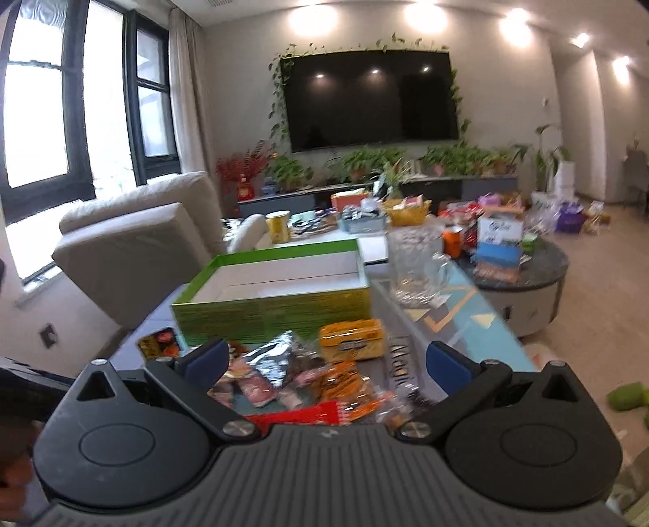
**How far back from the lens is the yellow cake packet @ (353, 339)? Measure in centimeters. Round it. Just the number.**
30

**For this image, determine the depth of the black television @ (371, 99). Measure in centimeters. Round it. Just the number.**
228

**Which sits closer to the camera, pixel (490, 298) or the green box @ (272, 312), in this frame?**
green box @ (272, 312)

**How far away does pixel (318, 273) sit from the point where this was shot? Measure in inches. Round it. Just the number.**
21

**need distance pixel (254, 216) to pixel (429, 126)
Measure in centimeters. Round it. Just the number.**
197

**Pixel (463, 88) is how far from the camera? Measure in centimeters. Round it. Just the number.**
221

